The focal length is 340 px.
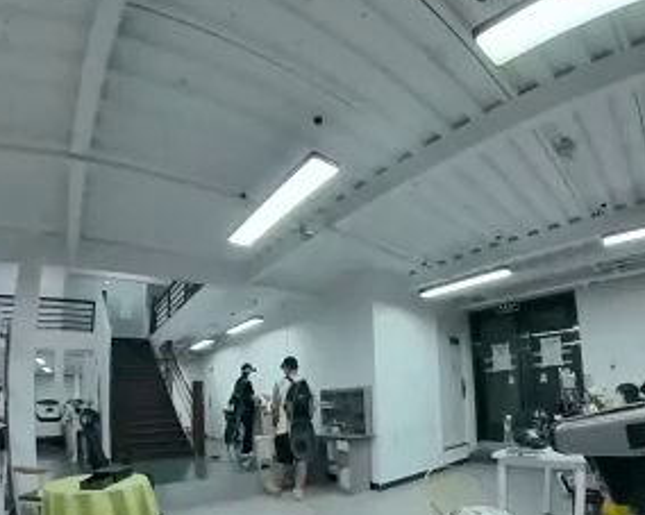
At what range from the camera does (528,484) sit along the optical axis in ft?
9.91

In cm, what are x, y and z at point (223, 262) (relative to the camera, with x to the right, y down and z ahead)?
(-122.9, 2.4, 432.0)

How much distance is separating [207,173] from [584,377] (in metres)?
5.39

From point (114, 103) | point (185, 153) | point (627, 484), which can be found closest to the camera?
point (627, 484)

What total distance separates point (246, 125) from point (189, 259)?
220.0 cm

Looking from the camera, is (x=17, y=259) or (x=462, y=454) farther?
(x=462, y=454)

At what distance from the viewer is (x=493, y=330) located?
5555 mm

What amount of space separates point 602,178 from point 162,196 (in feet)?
12.45

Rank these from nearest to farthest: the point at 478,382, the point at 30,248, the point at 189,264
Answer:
the point at 30,248, the point at 189,264, the point at 478,382

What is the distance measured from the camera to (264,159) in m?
2.67

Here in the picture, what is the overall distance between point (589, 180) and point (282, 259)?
3.10 m

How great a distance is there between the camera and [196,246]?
386.1 cm

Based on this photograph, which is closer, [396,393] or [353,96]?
[353,96]

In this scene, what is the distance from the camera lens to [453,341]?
5361mm

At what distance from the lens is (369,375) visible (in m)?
4.03

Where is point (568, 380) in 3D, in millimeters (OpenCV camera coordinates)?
(2452, 1033, 2788)

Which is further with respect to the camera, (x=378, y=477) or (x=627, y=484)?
(x=378, y=477)

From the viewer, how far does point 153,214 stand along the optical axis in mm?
3180

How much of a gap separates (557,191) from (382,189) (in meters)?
1.68

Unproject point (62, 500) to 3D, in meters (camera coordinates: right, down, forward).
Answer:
(-1.334, 1.077, 1.153)

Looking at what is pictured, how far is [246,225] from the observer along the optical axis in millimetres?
2670

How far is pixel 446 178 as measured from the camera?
2872mm

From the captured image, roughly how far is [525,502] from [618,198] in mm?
3211
